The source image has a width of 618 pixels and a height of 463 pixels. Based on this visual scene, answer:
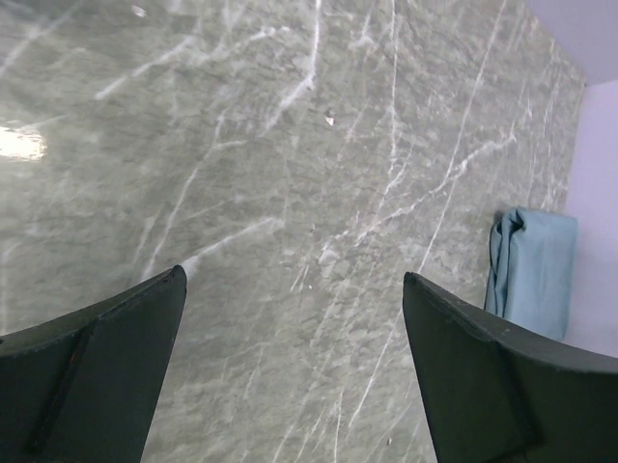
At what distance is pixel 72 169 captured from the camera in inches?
9.35

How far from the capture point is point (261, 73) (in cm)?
31.0

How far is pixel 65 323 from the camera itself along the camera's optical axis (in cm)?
9.1

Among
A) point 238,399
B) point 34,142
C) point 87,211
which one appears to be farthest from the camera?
point 238,399

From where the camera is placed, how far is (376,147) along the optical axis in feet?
1.305

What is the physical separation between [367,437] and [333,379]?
0.102 metres

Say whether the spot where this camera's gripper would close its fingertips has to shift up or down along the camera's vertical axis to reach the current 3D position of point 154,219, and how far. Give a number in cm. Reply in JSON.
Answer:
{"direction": "up", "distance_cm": 2.8}

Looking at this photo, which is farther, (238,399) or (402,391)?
(402,391)

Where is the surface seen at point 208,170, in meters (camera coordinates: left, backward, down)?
(0.077, -0.291, -0.049)

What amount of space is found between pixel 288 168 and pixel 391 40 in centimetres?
19.2

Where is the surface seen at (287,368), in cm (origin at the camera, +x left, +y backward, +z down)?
(1.9, -35.5, 12.7)

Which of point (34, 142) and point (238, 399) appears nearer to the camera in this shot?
point (34, 142)

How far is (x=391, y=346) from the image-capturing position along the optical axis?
44.4 cm

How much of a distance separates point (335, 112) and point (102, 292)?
0.251 meters

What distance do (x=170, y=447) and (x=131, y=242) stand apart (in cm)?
16.5

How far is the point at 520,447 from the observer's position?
0.070 m

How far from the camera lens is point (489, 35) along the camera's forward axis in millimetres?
508

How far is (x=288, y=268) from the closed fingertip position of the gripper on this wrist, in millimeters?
196

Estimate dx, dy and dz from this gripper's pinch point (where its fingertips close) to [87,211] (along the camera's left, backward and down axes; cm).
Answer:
(13.8, -9.5, -3.2)

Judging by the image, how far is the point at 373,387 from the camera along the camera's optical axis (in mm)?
431

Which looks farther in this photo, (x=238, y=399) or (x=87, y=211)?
(x=238, y=399)

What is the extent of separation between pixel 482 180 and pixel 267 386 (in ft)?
1.314

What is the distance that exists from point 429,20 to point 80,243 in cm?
42.5

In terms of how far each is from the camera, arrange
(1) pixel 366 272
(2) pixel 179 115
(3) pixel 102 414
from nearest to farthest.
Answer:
(3) pixel 102 414 < (2) pixel 179 115 < (1) pixel 366 272

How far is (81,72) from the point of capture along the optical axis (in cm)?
23.5

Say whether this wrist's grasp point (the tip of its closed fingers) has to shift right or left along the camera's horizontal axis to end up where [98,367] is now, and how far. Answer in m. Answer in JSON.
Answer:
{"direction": "left", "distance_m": 0.044}

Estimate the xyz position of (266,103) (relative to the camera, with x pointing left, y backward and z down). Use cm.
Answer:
(3.5, -31.5, -10.9)
